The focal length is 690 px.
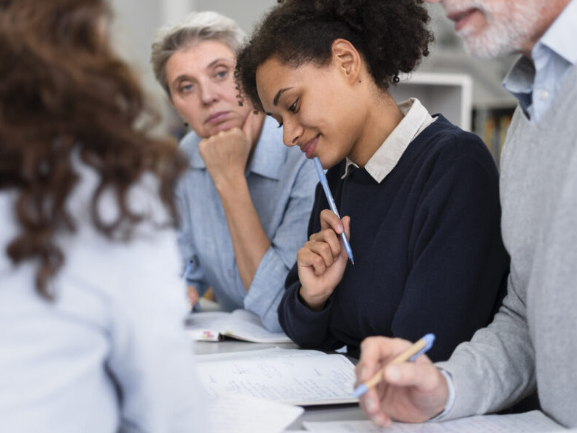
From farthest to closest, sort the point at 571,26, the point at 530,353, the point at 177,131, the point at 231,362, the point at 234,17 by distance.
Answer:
the point at 234,17, the point at 177,131, the point at 231,362, the point at 530,353, the point at 571,26

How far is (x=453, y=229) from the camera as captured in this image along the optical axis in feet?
3.55

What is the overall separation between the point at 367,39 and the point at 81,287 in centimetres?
91

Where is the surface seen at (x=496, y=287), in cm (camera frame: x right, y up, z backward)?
(33, -11, -109)

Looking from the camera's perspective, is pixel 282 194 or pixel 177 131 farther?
pixel 177 131

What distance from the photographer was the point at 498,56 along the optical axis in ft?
3.09

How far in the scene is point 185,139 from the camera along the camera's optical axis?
2131 mm

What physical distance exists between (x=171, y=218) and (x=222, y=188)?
116 centimetres

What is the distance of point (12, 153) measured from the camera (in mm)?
545

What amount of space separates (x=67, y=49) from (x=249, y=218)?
43.6 inches

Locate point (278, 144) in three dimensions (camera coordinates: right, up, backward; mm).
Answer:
(-25, 188, -1817)

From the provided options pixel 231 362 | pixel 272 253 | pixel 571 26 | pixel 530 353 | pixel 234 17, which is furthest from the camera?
pixel 234 17

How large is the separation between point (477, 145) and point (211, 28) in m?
0.98

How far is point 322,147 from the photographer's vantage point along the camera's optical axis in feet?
4.28

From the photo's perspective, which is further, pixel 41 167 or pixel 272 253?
pixel 272 253

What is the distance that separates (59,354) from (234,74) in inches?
46.2

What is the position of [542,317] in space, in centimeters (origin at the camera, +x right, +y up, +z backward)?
(32, -13, -85)

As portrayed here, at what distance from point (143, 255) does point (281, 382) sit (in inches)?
22.0

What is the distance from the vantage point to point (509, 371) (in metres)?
0.95

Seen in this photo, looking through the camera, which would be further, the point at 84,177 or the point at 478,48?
the point at 478,48

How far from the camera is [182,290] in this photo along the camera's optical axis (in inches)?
23.5

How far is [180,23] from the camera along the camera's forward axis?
1.92 meters

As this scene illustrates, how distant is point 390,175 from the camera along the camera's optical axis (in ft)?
4.14
